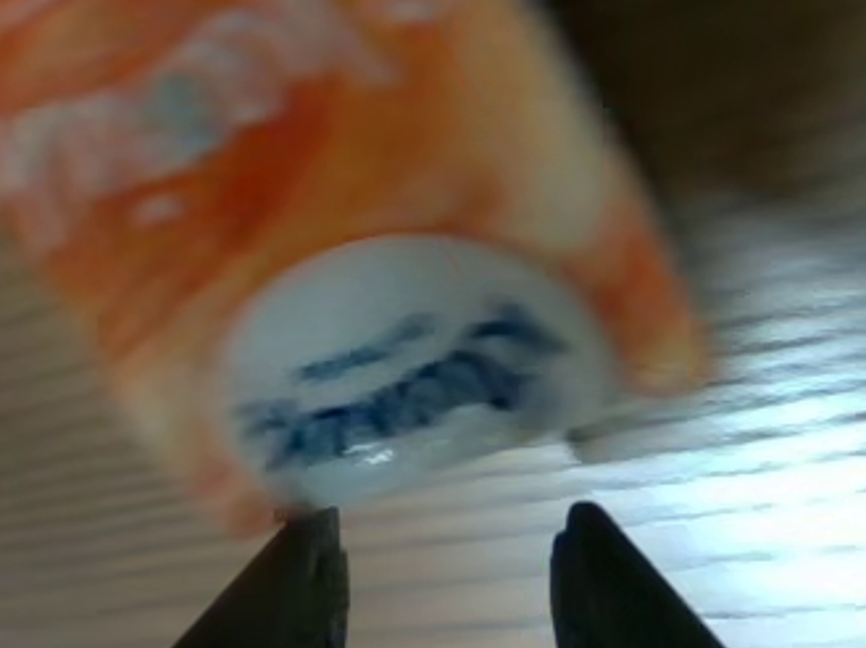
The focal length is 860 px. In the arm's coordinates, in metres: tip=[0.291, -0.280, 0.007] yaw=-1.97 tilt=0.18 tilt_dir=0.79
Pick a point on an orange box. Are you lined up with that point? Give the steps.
Orange box: pixel (251, 167)
Where the gripper would land: (454, 468)
Gap right in the picture ≈ -0.015 m
Gap up in the picture ≈ 0.046 m
Picture right, in the arm's axes = (cos(yaw), sin(yaw)) = (cos(-1.97), sin(-1.97)) = (-0.389, -0.921)
Picture up, in the arm's axes = (-sin(yaw), cos(yaw)) = (0.921, -0.389)
Move = gap right × picture right + gap up × picture up = -0.015 × (-0.389, -0.921) + 0.046 × (0.921, -0.389) = (0.048, -0.004) m
Goal = tip + move = (0.291, -0.280) + (0.048, -0.004) = (0.339, -0.284) m
Distance to move = √(0.048² + (-0.004)²) = 0.048 m
Lined up (within 0.02 m)? 0.048 ≥ 0.02, so no
